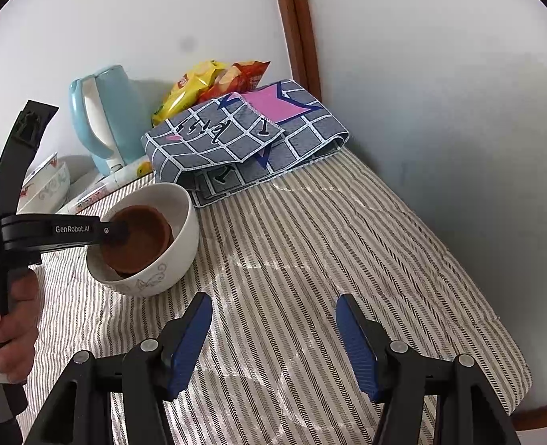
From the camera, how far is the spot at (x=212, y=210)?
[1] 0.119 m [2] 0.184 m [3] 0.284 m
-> 3
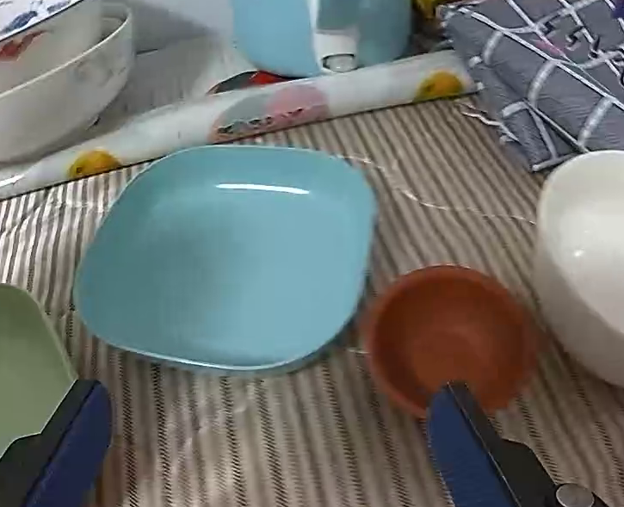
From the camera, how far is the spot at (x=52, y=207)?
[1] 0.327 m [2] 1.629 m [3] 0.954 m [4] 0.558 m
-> 1
